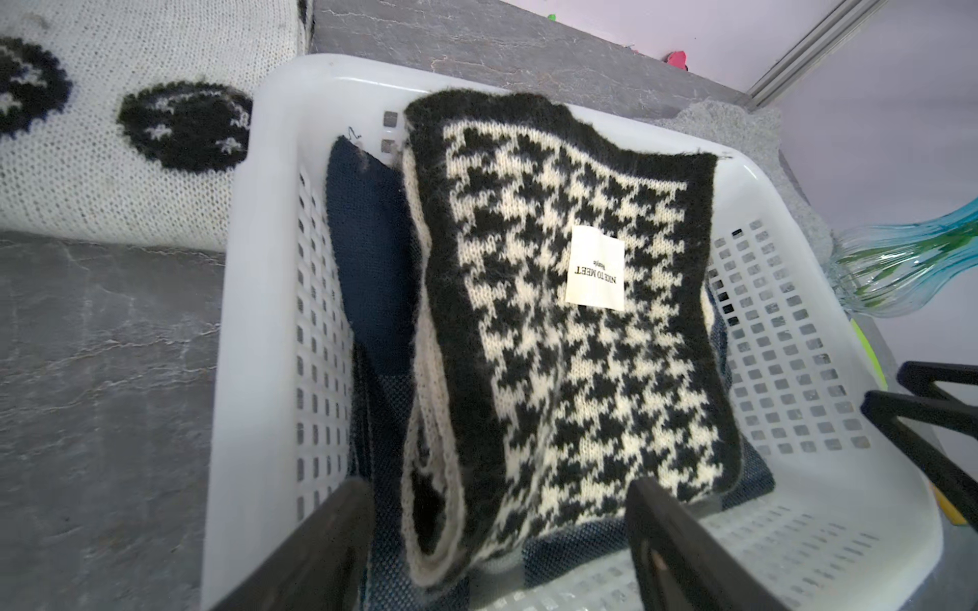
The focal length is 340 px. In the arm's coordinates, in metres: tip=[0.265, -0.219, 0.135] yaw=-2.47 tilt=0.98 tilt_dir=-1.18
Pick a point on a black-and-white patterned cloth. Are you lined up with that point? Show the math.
Black-and-white patterned cloth: at (568, 399)
Spot straight below the gripper: (407, 487)
Offset right in the picture ≈ 0.074 m
Offset up in the picture ≈ 0.041 m
Picture right, in the arm's axes = (cos(yaw), sin(yaw)) = (cos(-2.47), sin(-2.47)) = (-0.783, -0.622)
Picture up, in the arm's axes = (-sin(yaw), cos(yaw)) = (0.622, -0.783)
Move = offset right × picture right + offset up × picture up = 0.074 × (-0.783, -0.622) + 0.041 × (0.622, -0.783) = (-0.032, -0.078) m
Goal = tip + move = (0.265, -0.219) + (-0.032, -0.078) = (0.233, -0.297) m
Distance to move = √((-0.032)² + (-0.078)²) = 0.084 m
Lined up (within 0.02 m)? 0.084 ≥ 0.02, so no
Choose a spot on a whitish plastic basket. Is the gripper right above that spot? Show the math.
Whitish plastic basket: at (840, 539)
Spot straight below the gripper: (407, 487)
Offset right in the picture ≈ 0.226 m
Offset up in the picture ≈ -0.025 m
Picture right, in the arm's axes = (cos(yaw), sin(yaw)) = (cos(-2.47), sin(-2.47)) = (-0.783, -0.622)
Picture up, in the arm's axes = (-sin(yaw), cos(yaw)) = (0.622, -0.783)
Move = offset right × picture right + offset up × picture up = 0.226 × (-0.783, -0.622) + (-0.025) × (0.622, -0.783) = (-0.193, -0.121) m
Goal = tip + move = (0.265, -0.219) + (-0.193, -0.121) = (0.072, -0.340) m
Distance to move = √((-0.193)² + (-0.121)²) = 0.228 m
Lined up (within 0.02 m)? 0.228 ≥ 0.02, so no
